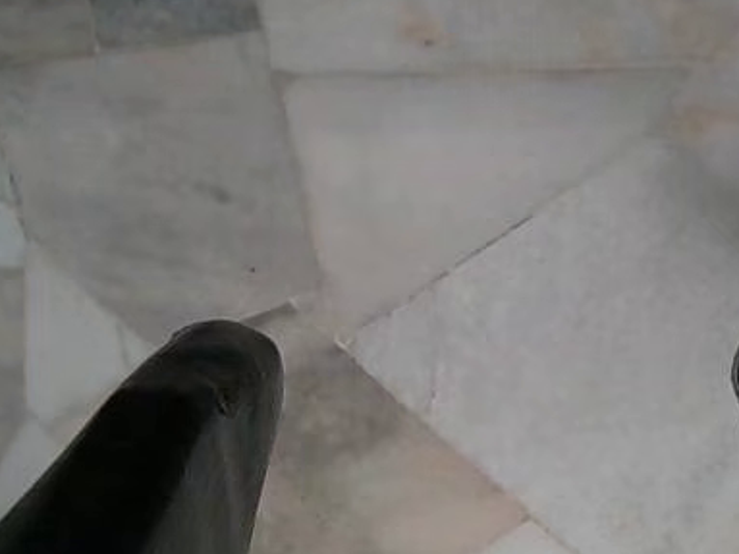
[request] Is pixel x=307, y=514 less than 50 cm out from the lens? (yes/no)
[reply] no
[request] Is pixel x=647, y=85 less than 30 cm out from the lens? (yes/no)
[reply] no
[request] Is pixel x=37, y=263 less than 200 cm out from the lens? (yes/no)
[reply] yes
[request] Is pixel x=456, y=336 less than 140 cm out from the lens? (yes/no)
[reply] yes
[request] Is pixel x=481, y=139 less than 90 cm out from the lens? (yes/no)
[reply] yes
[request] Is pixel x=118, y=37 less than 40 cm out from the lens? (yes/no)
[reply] no
